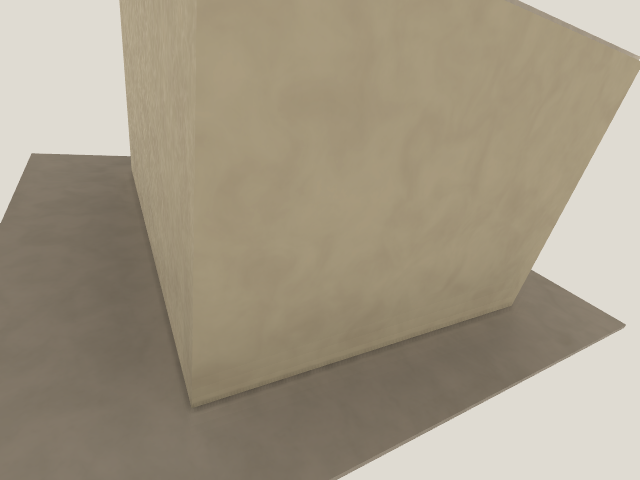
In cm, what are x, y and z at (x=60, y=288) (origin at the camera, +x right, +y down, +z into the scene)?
(-217.1, 40.6, 288.9)

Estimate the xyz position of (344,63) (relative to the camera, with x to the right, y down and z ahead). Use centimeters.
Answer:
(11.1, -79.8, 156.2)

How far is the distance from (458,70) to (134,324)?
2.831 metres

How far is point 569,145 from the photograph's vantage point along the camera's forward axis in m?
2.859

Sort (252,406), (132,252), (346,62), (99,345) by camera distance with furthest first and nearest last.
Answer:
(132,252), (99,345), (252,406), (346,62)

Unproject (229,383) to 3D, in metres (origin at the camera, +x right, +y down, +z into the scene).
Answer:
(-0.584, 0.926, 2.228)

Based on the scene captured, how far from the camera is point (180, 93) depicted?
1.580 metres

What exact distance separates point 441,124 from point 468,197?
2.333 feet

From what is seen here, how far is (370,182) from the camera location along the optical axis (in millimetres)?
1985

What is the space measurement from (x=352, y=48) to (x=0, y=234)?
12.658 feet

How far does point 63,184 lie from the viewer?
461.4cm

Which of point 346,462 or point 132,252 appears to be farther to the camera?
point 132,252

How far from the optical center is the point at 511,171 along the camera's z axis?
262.9 cm

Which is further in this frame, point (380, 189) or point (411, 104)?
point (380, 189)

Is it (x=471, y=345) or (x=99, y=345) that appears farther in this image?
(x=471, y=345)

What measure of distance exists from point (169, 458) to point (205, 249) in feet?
3.938

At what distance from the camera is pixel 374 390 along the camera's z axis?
8.332 feet

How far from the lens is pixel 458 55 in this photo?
6.081 ft

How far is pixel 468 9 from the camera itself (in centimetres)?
174.5

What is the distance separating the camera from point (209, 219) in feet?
5.277

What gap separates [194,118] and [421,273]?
1.996 metres

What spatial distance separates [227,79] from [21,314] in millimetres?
2523

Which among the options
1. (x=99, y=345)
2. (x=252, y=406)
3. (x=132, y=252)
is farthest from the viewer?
(x=132, y=252)
